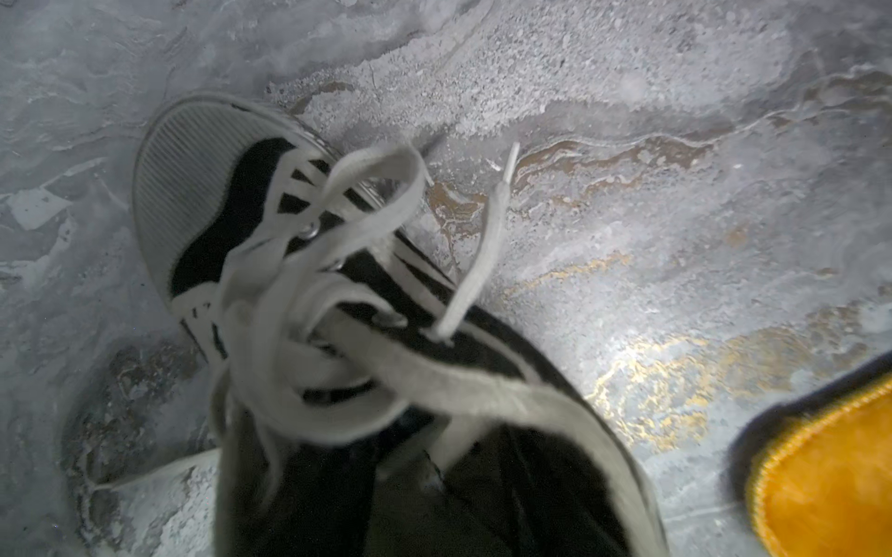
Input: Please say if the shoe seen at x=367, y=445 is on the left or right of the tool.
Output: left
